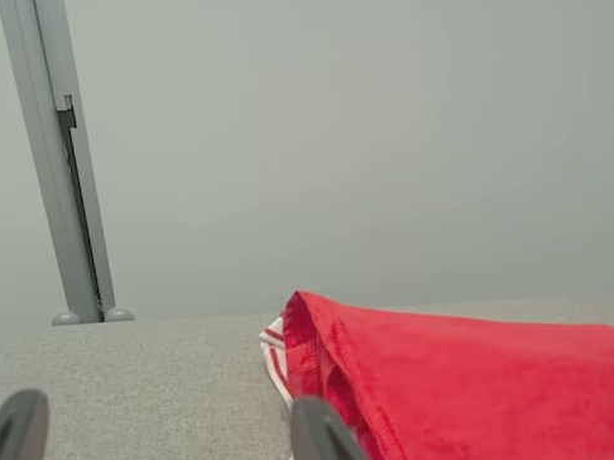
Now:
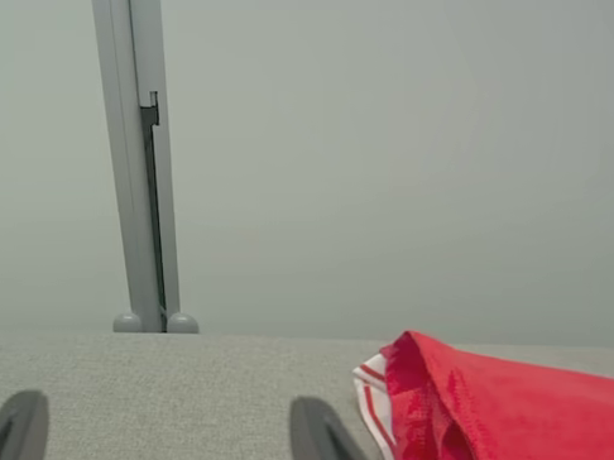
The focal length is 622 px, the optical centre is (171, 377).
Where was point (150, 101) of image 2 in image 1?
[66, 105]
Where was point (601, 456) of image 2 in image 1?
[467, 383]
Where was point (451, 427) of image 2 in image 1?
[334, 370]
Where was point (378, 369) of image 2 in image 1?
[278, 330]
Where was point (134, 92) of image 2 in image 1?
[49, 97]
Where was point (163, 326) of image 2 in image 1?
[100, 321]
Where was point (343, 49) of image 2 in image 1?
[242, 44]
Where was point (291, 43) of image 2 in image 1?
[193, 41]
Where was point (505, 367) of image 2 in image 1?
[387, 316]
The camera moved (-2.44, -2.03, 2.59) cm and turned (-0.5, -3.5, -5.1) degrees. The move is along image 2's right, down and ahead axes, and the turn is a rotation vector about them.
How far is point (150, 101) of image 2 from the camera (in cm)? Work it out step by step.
In image 1: (66, 105)
Lens distortion: small
With the camera's turn undone = (66, 105) rotated by (0.5, 3.5, 5.1) degrees = (129, 94)
Disparity in x = 129 - 150 = -21 px
Pixels from centre = 129 - 171 = -42 px
Depth = (focal length × move right - pixels from centre × move ahead) / disparity = (622 × (-2.44) - (-42) × 2.59) / (-21) = (-1517.68 - (-108.78)) / (-21) = -1408.9 / (-21) = 67.1 cm
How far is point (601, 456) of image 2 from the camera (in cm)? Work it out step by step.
In image 1: (467, 383)
Lens distortion: too large to triangulate
Estimated depth ≈ 25.9 cm
